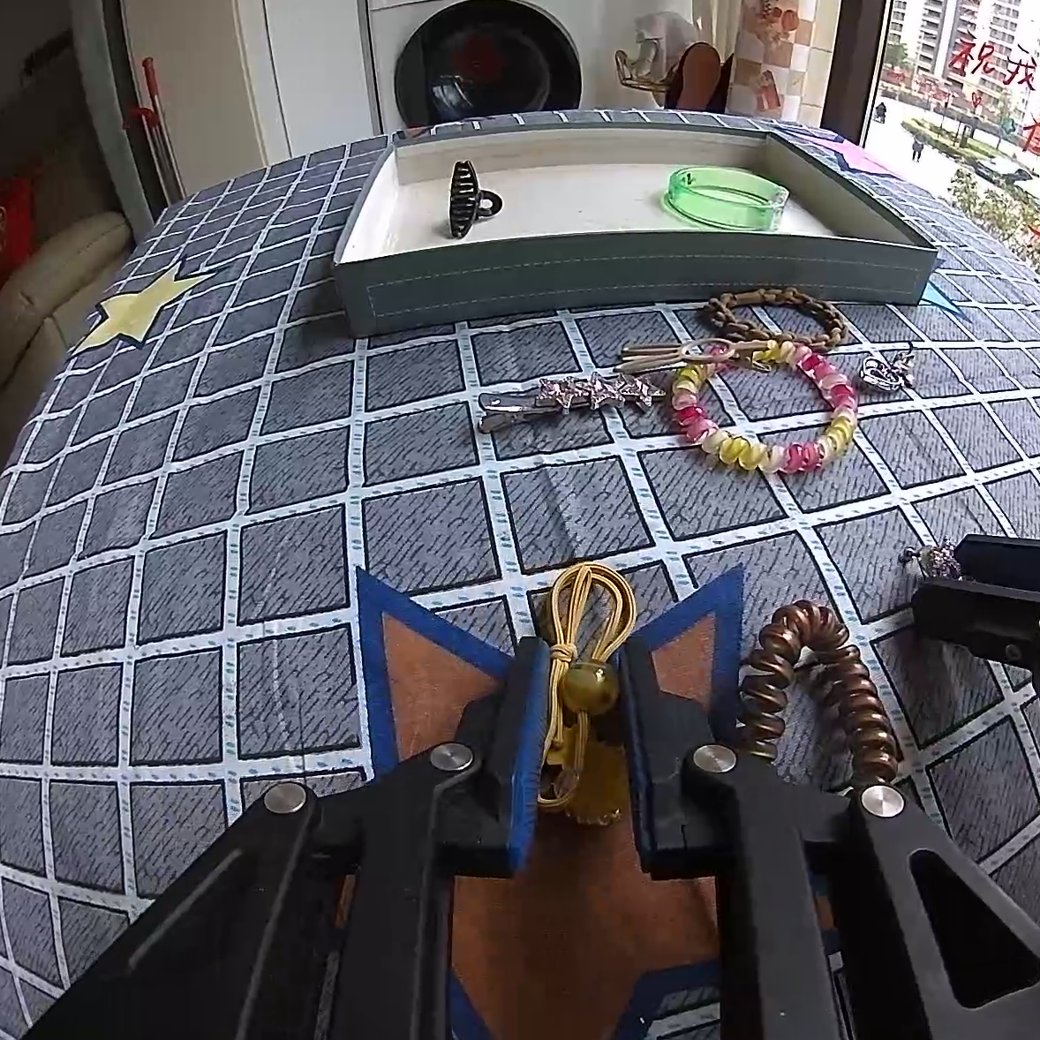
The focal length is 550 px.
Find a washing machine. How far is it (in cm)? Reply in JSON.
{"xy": [448, 63], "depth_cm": 97.0}
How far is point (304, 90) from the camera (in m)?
0.948
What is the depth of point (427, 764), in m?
0.076
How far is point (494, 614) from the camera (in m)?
0.138
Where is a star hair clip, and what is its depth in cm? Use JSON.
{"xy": [552, 397], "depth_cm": 17.4}
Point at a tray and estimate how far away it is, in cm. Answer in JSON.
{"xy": [567, 210], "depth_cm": 27.8}
